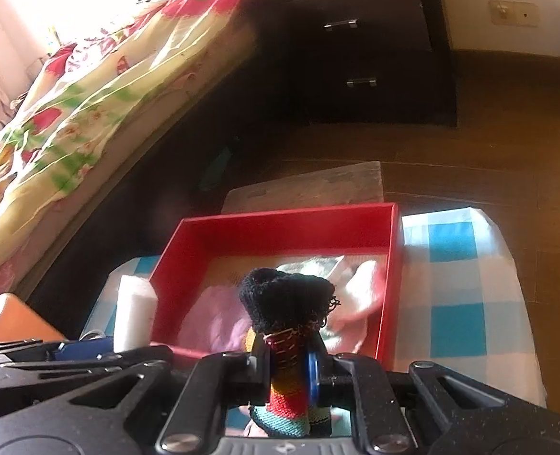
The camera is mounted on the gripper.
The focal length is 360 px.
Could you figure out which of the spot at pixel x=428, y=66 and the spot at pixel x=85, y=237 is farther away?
The spot at pixel x=428, y=66
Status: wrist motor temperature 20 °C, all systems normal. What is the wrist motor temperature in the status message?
The wrist motor temperature is 20 °C.
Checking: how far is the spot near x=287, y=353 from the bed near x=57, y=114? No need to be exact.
Around 37 inches
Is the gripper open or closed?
Closed around a knitted item
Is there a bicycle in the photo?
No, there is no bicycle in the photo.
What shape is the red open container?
Rectangular, like a box
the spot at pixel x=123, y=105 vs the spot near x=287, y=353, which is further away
The spot at pixel x=123, y=105
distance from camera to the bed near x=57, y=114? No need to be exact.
Around 30 inches
